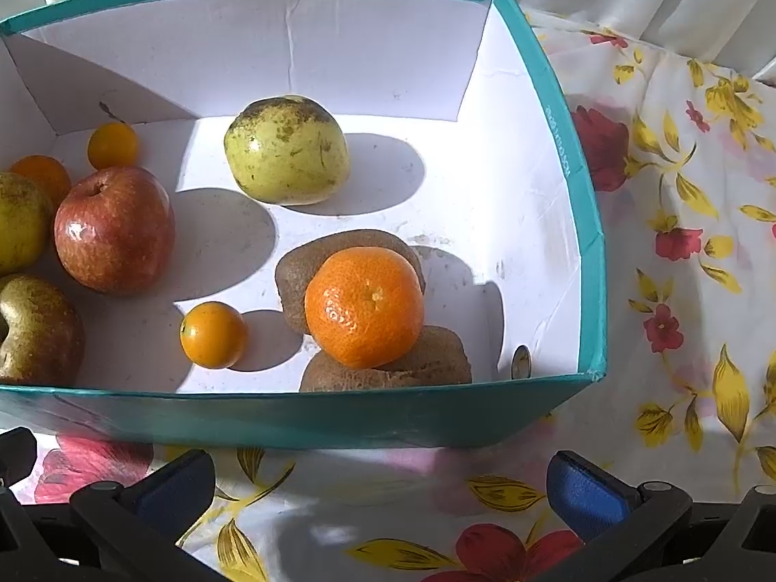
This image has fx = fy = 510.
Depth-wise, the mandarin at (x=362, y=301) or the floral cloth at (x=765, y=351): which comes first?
the mandarin
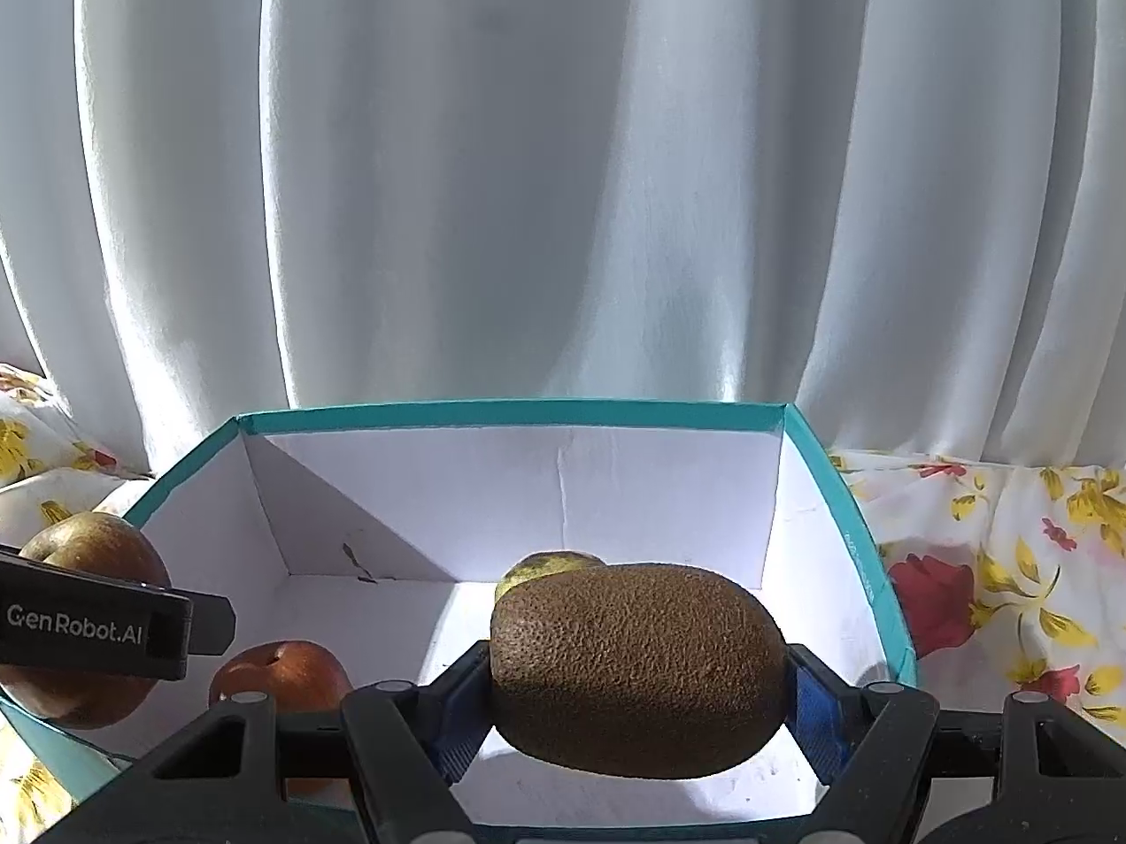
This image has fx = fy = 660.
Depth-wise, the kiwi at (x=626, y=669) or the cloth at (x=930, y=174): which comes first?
the kiwi
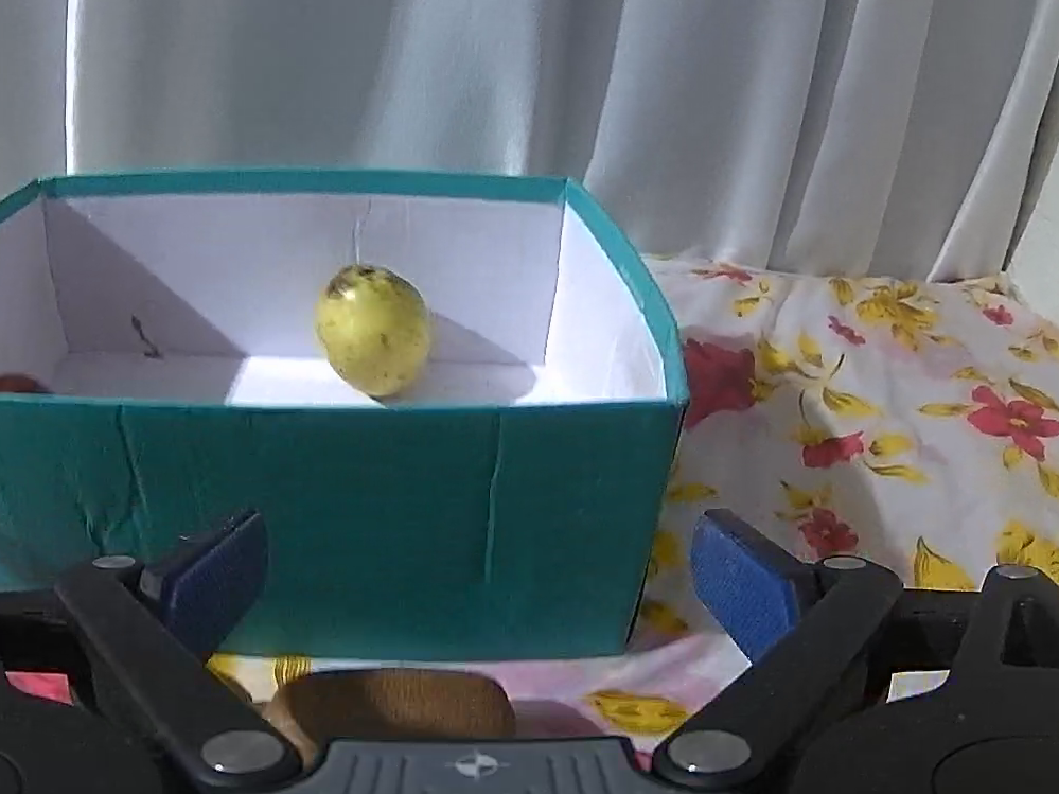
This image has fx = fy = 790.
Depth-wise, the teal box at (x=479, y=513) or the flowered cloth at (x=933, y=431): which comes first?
the teal box
